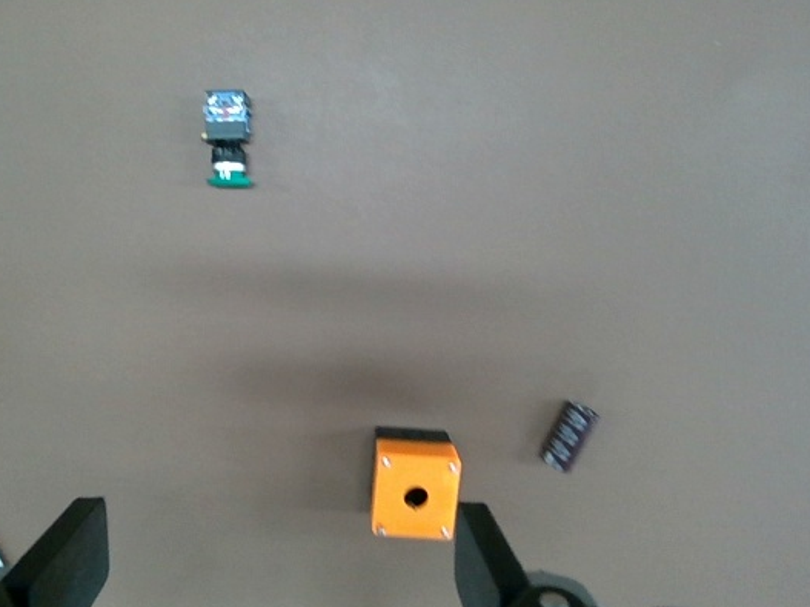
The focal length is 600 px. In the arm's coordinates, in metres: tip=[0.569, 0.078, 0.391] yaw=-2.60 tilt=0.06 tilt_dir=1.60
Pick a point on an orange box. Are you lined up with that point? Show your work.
Orange box: at (417, 463)
Going straight down, the gripper lands at: (323, 293)
Error right in the image ~ 0.082 m
Error up in the image ~ -0.144 m
Image right, in the arm's axes = (cos(yaw), sin(yaw)) = (cos(-2.60), sin(-2.60)) = (-0.857, -0.516)
Image up, in the arm's axes = (-sin(yaw), cos(yaw)) = (0.516, -0.857)
Move = error right * image right + error up * image up = 0.082 * (-0.857, -0.516) + (-0.144) * (0.516, -0.857) = (-0.145, 0.081) m
Target = tip + move = (0.569, 0.078) + (-0.145, 0.081) = (0.424, 0.159) m
Length of the move = sqrt((-0.145)**2 + 0.081**2) = 0.166 m
Lined up (within 0.02 m)? 0.166 >= 0.02, so no
